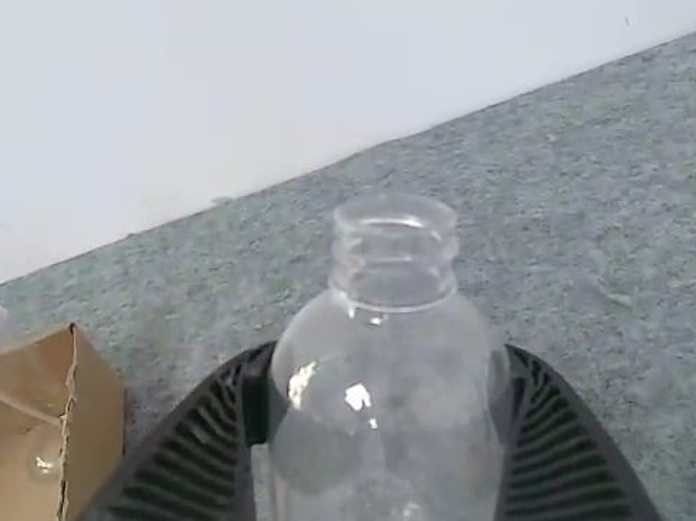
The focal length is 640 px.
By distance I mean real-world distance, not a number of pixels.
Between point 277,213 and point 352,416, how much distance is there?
0.340 meters

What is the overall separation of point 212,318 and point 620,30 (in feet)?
1.155

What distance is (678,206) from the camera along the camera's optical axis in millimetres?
336

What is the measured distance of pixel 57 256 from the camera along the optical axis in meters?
0.481

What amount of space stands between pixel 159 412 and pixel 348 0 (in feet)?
0.889

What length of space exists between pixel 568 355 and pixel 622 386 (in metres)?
0.028

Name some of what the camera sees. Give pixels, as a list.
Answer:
- uncapped clear bottle (389, 317)

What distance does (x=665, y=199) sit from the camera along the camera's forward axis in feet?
1.128

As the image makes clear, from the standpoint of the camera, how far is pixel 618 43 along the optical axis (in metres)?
0.459

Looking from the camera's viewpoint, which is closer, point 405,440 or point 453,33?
point 405,440

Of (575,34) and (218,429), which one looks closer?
(218,429)

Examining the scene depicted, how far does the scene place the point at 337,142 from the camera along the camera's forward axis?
1.529 ft

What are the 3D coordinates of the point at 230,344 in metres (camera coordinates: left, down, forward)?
(0.064, 0.046, 0.362)

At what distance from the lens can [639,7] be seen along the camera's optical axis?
1.459ft

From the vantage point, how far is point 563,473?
0.092 m

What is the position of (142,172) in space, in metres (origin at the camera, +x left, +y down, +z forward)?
(0.141, -0.061, 0.454)

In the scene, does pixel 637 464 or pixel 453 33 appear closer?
pixel 637 464

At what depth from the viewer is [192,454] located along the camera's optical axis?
9.9 centimetres
